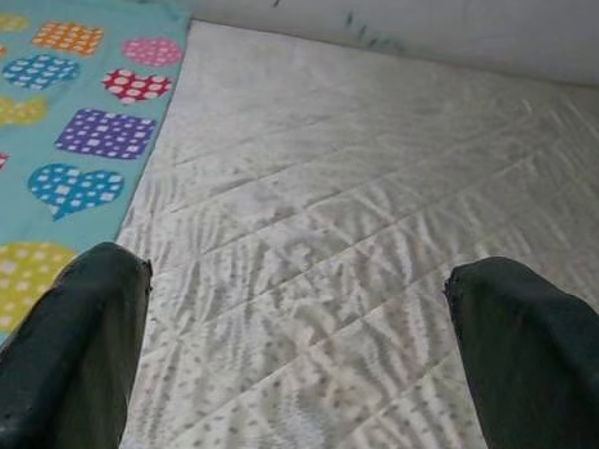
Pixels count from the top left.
Along the viewing direction, how far away is the spot at pixel (x=199, y=44)? Answer in a sentence. The camera's distance to the spot at pixel (x=199, y=44) comes out to 43.5 in.
In this photo, does the spot at pixel (x=94, y=64) lie less than 50 in from the point the shot was taken from? (yes/no) Yes.
Depth of the spot at pixel (x=443, y=381) from the viewer? Answer in a sentence. Relative to the camera, the spot at pixel (x=443, y=381) sits at a depth of 21.5 in.
How far is it from the spot at pixel (x=344, y=388) over to the spot at pixel (x=66, y=375)? Answer in a sentence. Going straight from the spot at pixel (x=344, y=388) to the spot at pixel (x=66, y=375) covers 18.9 in.
Depth estimate for the spot at pixel (x=114, y=36), please. Answer in a sentence. Seen from the camera, the spot at pixel (x=114, y=36) lies at a depth of 40.6 in.
Distance of the spot at pixel (x=66, y=375) from the lens? Answer in a sentence. The distance from the camera to the spot at pixel (x=66, y=375) is 2.3 in.
Tell me the distance from the camera to the spot at pixel (x=207, y=291). Answer in a sentence. Seen from the camera, the spot at pixel (x=207, y=291) lies at a depth of 22.5 in.
How far from the camera would you say the spot at pixel (x=344, y=388) is? Answer in a sentence. Measured from the camera, the spot at pixel (x=344, y=388) is 20.1 in away.
